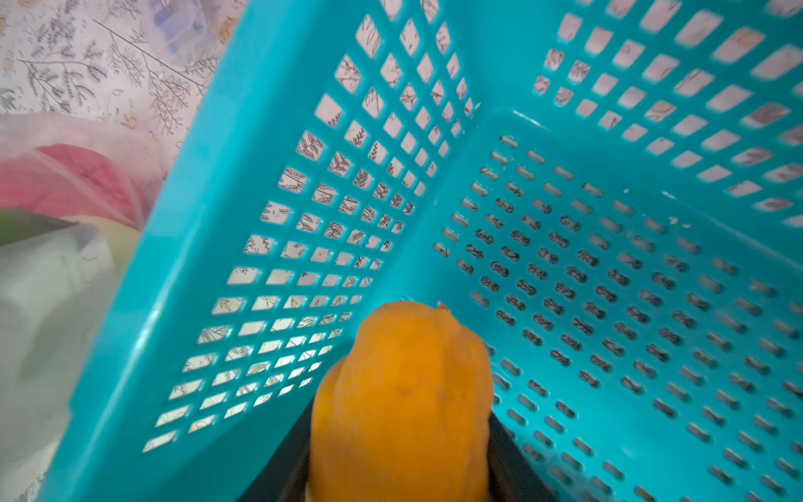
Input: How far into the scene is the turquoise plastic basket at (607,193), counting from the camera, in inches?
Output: 5.3
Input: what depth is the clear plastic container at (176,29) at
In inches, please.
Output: 7.5
